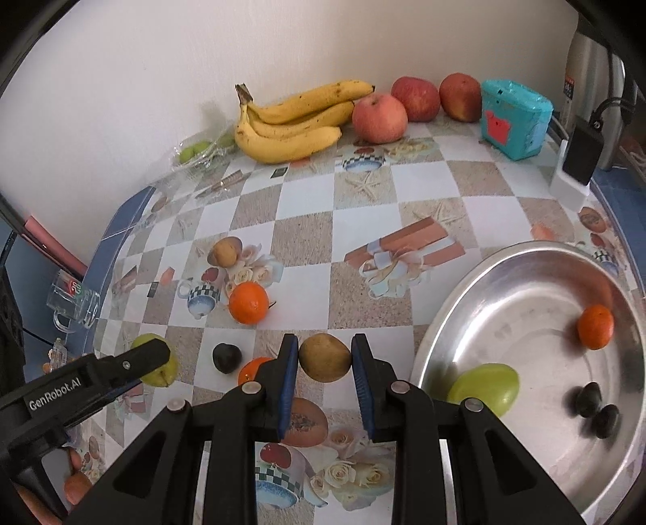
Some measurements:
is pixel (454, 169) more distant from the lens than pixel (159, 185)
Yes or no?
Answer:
no
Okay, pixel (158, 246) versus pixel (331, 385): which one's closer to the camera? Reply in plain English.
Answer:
Pixel (331, 385) is closest.
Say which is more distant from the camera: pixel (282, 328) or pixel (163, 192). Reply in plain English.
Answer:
The more distant is pixel (163, 192).
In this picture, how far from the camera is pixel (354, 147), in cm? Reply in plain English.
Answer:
Close to 29.6cm.
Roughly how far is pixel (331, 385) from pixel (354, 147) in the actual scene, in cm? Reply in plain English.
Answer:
Roughly 28.4cm in a straight line.
